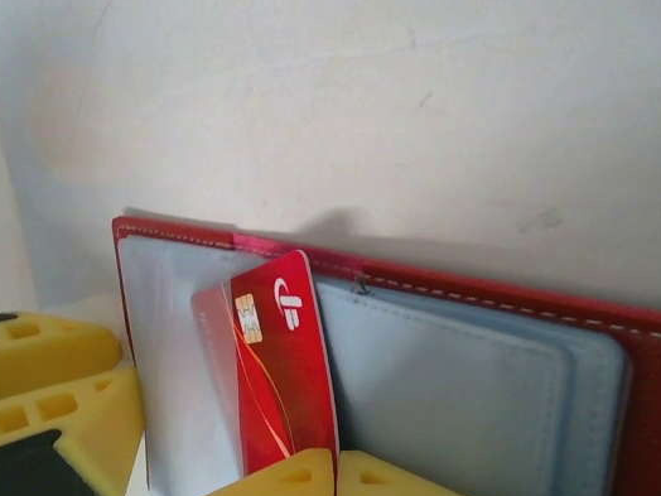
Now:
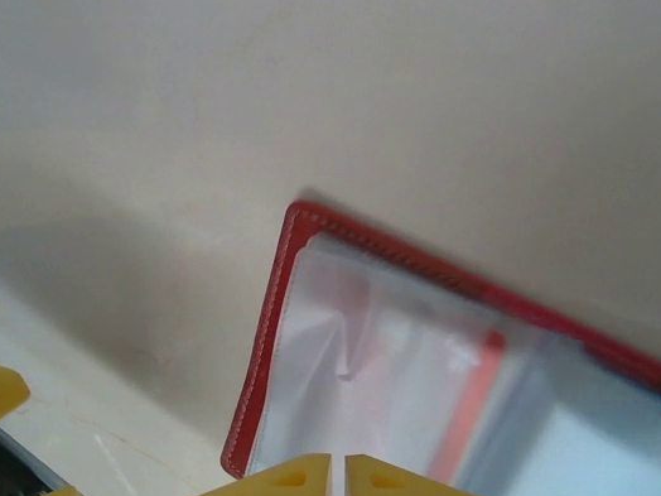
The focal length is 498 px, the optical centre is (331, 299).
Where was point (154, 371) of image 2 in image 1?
hidden
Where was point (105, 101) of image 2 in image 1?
[35, 221]
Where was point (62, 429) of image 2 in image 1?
out of view
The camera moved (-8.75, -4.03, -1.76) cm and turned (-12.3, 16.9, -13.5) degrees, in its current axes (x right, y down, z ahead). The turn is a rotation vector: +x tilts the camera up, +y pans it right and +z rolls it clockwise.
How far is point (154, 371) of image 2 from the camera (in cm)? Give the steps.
Match in image 1: hidden, so can't triangulate
Depth by eye: about 19.6 cm
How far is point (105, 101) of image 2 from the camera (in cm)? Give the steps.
Match in image 1: (35, 221)
Lens distortion: small
With the camera's turn undone = (35, 221) rotated by (12.3, -16.9, 13.5) degrees = (-202, -51)
Parallax in x = -202 - 105 = -307 px
Pixels from centre = -202 - 331 = -533 px
Depth = (focal length * move right - pixels from centre * move ahead) / parallax = (498 * (-8.75) - (-533) * (-1.76)) / (-307) = (-4357.5 - 938.08) / (-307) = -5295.58 / (-307) = 17.2 cm
